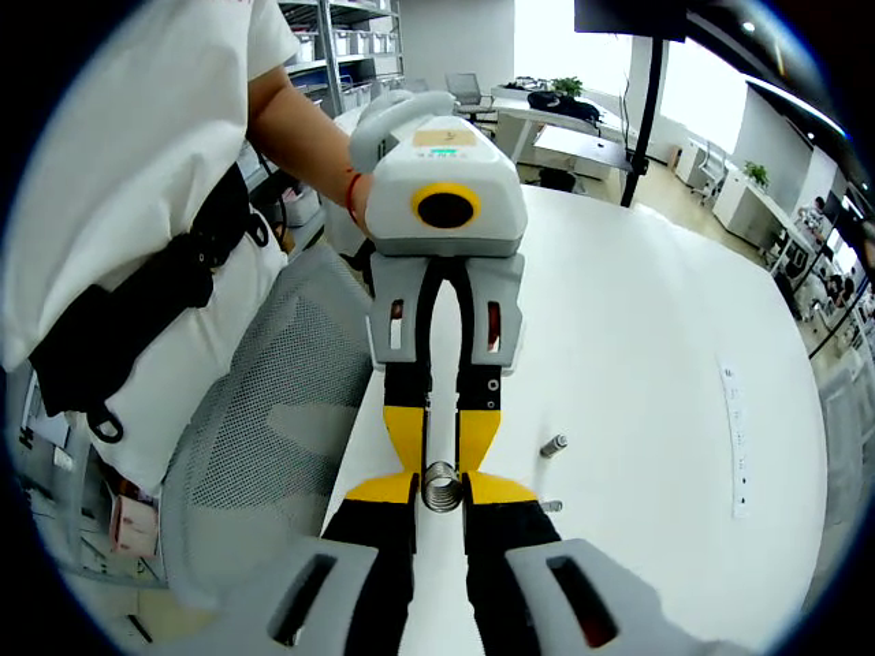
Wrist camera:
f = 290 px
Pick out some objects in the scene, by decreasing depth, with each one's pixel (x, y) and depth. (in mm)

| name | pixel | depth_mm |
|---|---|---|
| white desk | [591, 148] | 661 |
| small metal cylinder | [558, 443] | 248 |
| gray mesh chair | [254, 469] | 236 |

